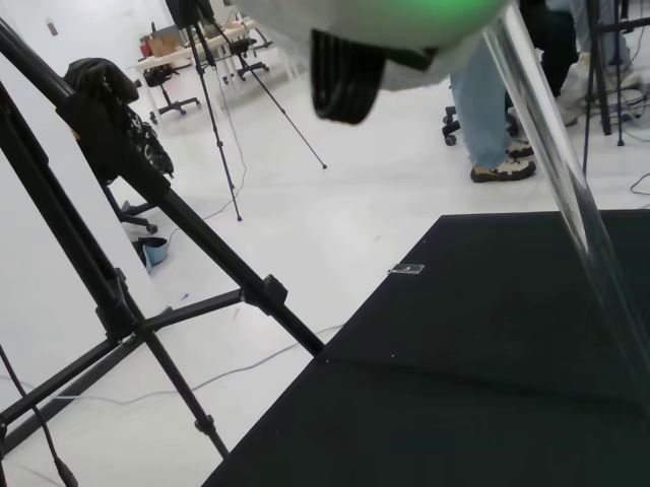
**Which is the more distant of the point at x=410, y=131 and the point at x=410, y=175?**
the point at x=410, y=131

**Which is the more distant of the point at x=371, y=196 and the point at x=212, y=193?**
the point at x=212, y=193

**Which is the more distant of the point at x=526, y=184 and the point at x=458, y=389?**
the point at x=526, y=184

